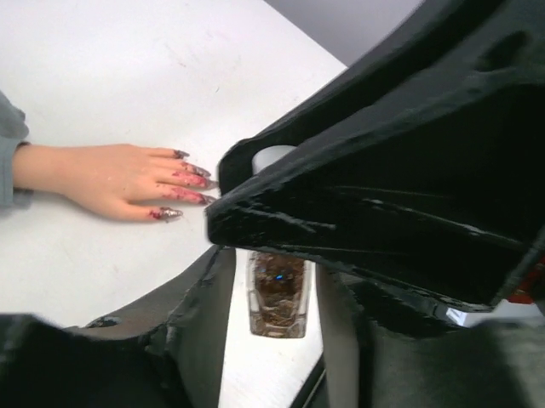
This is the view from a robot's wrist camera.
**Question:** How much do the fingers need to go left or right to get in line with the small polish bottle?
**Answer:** 2 millimetres right

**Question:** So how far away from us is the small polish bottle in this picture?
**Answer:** 121 millimetres

